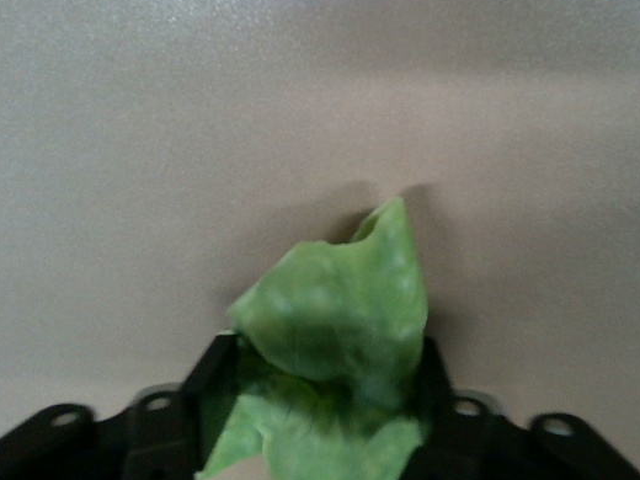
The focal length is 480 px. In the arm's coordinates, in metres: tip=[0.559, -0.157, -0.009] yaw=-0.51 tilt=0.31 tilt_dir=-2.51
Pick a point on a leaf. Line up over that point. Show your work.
Leaf: at (337, 325)
Going straight down, the gripper lands at: (323, 373)
Error right in the picture ≈ 0.011 m
Error up in the picture ≈ 0.040 m
Picture right, in the arm's axes = (cos(yaw), sin(yaw)) = (cos(-0.51), sin(-0.51)) = (0.873, -0.488)
Picture up, in the arm's axes = (-sin(yaw), cos(yaw)) = (0.488, 0.873)
Move = error right × picture right + error up × picture up = 0.011 × (0.873, -0.488) + 0.040 × (0.488, 0.873) = (0.029, 0.030) m
Target = tip + move = (0.559, -0.157) + (0.029, 0.030) = (0.588, -0.127) m
Length of the move = √(0.029² + 0.030²) = 0.042 m
Already lined up (within 0.02 m)? 0.042 ≥ 0.02, so no
